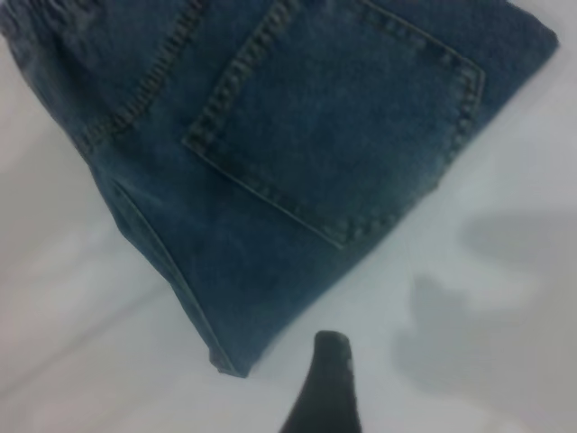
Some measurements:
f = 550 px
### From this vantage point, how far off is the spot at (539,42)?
Around 11.6 inches

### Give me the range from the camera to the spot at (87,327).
Around 14.3 inches

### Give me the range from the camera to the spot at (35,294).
Around 14.8 inches

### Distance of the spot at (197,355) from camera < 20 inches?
Yep

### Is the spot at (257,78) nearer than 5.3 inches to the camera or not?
Nope

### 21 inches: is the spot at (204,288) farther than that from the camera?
Nope

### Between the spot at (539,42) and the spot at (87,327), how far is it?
Around 12.6 inches

